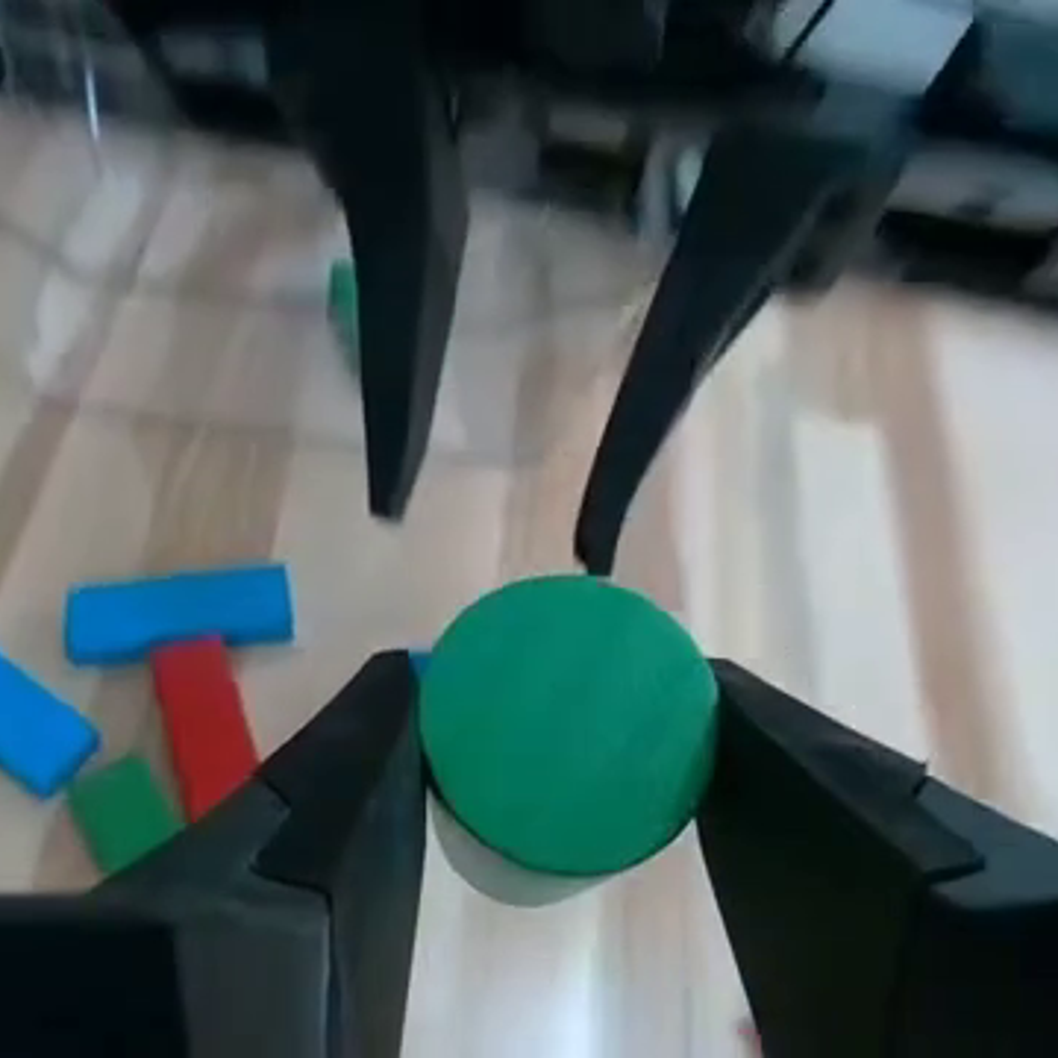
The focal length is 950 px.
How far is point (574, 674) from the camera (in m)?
0.093
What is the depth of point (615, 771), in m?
0.089
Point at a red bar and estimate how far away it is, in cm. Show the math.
Pixel: (192, 665)
Endpoints: (168, 736), (245, 717)
Apparent size = √((245 - 168)² + (736 - 717)²) = 79 px
Physical size ≈ 2.5 cm
Depth = focal length × physical size / apparent size = 950 × 2.5 / 79 = 30.1 cm
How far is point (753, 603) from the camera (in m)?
0.387
